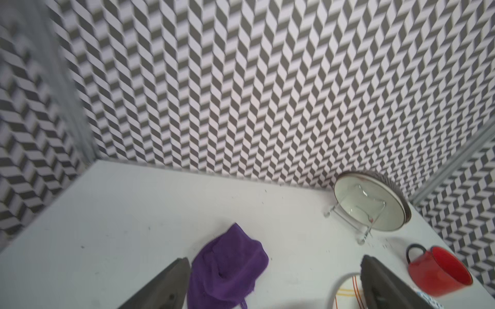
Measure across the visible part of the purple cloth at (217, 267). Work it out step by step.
Actual span ~ 12.9 cm
Opposite edges: (195, 257), (254, 286)
Span in the image = sqrt((254 - 195)**2 + (286 - 257)**2) = 66 px
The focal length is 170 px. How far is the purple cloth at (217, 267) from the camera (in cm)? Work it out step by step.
Depth = focal length * actual span / span in the image = 170 * 12.9 / 66 = 33.2 cm
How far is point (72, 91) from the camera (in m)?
0.379
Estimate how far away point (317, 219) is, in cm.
52.5
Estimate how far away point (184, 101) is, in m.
0.425
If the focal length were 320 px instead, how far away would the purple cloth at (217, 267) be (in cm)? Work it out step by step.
Depth = focal length * actual span / span in the image = 320 * 12.9 / 66 = 62.5 cm
